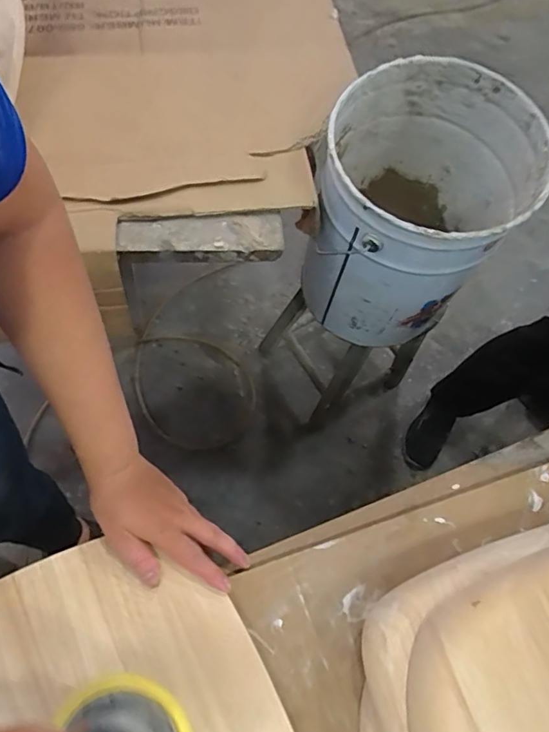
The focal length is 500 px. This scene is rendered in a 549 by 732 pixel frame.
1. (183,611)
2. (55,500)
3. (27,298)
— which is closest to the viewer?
(27,298)

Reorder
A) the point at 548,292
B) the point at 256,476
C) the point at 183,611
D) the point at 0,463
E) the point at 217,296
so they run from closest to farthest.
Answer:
the point at 183,611 < the point at 0,463 < the point at 256,476 < the point at 217,296 < the point at 548,292

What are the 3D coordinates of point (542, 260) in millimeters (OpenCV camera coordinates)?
(823, -323, 1644)

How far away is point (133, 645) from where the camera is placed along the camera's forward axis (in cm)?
41.2

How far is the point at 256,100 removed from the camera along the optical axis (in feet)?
2.419

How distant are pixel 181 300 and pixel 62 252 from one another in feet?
3.618

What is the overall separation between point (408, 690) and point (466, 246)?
501mm

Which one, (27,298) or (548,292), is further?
(548,292)

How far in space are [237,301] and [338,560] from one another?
3.565 ft

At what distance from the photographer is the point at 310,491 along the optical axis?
1300 mm

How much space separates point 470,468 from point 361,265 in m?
0.328

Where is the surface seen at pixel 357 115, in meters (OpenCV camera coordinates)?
(0.123, -0.380, 0.790)

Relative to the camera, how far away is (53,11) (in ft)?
2.759

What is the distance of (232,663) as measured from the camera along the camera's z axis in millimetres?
415

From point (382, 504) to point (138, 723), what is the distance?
0.979 feet

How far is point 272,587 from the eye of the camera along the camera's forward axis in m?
0.473

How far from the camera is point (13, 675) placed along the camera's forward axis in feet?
1.278

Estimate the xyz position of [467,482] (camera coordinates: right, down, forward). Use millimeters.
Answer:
(202, 124, 545)

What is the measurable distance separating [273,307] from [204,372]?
0.302m

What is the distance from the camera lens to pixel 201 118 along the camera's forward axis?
0.729 metres

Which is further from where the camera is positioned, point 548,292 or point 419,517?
point 548,292

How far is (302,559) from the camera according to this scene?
0.488 meters

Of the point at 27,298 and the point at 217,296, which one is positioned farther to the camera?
the point at 217,296
